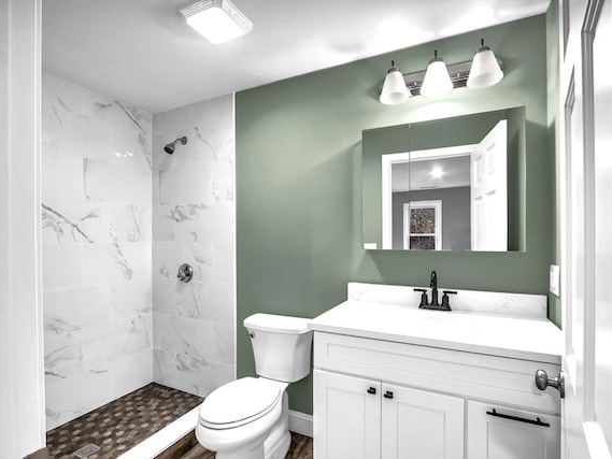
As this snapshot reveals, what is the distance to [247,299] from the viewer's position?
236 cm

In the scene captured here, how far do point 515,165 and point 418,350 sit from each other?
1031mm

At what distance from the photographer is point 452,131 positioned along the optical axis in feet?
5.59

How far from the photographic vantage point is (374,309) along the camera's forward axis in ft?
5.78

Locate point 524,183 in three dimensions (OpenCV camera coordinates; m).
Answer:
(1.07, -0.23, 1.55)

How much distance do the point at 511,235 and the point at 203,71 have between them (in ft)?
6.78

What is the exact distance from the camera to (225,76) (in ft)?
7.18

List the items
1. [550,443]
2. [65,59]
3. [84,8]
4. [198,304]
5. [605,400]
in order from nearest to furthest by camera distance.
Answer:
[605,400], [550,443], [84,8], [65,59], [198,304]

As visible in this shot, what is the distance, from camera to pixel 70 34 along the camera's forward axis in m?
1.74

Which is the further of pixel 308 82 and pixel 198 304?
pixel 198 304

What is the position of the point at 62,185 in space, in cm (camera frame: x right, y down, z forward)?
(-165, -30, 223)

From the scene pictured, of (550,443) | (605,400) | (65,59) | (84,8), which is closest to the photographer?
(605,400)

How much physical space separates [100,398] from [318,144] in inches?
95.3

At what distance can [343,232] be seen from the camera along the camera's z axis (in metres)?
2.03

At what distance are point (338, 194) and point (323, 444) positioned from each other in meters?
1.36

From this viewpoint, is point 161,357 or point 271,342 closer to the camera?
point 271,342

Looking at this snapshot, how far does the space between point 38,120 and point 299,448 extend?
6.93ft

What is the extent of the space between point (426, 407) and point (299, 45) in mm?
1912

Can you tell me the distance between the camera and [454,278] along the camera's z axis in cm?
173

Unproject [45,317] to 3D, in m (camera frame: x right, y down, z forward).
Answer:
(-1.70, 0.58, 2.15)

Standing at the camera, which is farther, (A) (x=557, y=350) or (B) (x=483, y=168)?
(B) (x=483, y=168)

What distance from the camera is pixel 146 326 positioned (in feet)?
9.10

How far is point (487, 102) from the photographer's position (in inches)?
65.5
